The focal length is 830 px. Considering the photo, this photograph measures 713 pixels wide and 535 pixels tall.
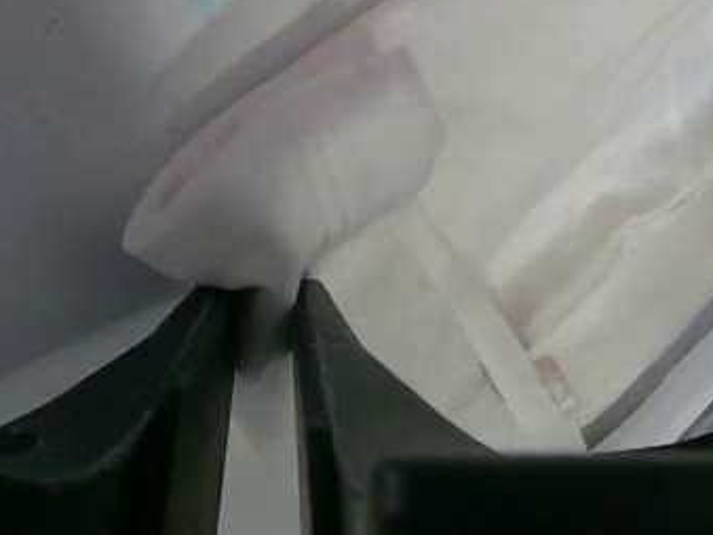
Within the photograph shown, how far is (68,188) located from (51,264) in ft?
0.04

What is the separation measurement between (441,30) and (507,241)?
66 millimetres

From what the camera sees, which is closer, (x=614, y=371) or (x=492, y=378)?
(x=492, y=378)

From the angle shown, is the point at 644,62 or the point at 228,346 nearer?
the point at 228,346

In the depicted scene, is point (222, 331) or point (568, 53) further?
point (568, 53)

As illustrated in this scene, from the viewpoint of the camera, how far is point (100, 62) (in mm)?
115

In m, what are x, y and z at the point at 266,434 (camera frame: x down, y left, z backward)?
(0.036, 0.020, -0.183)

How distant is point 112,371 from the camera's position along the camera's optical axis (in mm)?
100

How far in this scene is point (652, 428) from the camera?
387 millimetres

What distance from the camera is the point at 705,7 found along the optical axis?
19.3cm

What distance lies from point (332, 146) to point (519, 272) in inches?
3.44

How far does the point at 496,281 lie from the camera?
0.671 feet

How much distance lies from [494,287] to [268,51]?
0.09 meters

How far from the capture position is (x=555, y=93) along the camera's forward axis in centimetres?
17.2

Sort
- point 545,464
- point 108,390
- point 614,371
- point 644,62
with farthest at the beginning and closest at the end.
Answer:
point 614,371, point 644,62, point 108,390, point 545,464

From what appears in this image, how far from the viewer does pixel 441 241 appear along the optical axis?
180 millimetres

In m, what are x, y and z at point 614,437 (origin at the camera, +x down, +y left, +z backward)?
(0.068, -0.104, -0.349)

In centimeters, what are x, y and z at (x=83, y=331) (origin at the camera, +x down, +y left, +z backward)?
(1.1, 4.7, -13.9)

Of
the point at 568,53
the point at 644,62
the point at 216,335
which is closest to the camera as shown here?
the point at 216,335

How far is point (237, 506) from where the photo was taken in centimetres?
19.8

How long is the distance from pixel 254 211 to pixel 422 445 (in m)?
0.06

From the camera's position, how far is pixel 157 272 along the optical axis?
14.3 centimetres

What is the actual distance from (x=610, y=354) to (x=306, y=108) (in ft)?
0.56
